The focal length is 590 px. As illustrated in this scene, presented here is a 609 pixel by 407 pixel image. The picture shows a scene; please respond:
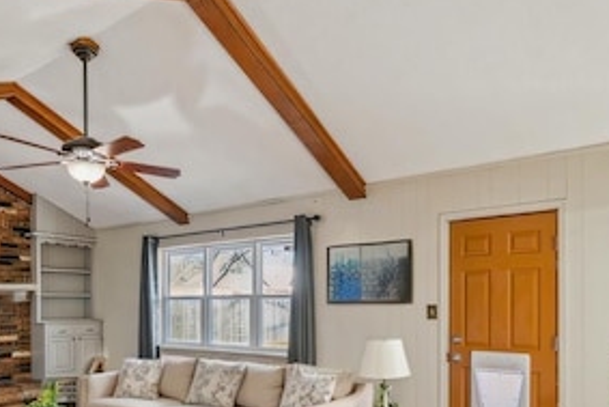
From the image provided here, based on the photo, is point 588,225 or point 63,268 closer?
point 588,225

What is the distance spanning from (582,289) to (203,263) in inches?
164

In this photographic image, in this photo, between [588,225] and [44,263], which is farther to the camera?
[44,263]

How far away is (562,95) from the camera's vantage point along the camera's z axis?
4.18 meters

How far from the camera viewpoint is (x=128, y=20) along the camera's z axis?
4.28m

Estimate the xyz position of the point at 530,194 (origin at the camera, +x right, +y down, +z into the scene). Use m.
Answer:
(1.73, -0.02, 4.75)

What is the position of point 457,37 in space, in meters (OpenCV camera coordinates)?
(0.92, -0.98, 3.91)

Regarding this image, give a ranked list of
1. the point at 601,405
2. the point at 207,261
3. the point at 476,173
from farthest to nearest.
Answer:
1. the point at 207,261
2. the point at 476,173
3. the point at 601,405

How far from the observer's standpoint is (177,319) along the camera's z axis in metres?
7.13

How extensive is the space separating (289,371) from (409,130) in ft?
7.00

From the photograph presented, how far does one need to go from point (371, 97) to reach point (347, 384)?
2.16 m

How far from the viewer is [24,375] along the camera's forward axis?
7.09 meters

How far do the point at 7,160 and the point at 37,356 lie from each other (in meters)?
2.49

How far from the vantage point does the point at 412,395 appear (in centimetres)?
507

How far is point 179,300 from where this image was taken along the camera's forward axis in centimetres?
713

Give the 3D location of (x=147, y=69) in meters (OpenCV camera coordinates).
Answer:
(-1.25, -1.01, 4.73)

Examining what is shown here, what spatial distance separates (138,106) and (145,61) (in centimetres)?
66

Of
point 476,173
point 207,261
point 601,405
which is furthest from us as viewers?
point 207,261

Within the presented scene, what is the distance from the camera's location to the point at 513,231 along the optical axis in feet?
15.8

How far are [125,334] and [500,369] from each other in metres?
4.82

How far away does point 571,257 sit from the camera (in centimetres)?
452

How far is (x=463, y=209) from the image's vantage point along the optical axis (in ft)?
16.6

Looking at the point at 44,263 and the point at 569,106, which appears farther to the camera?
the point at 44,263
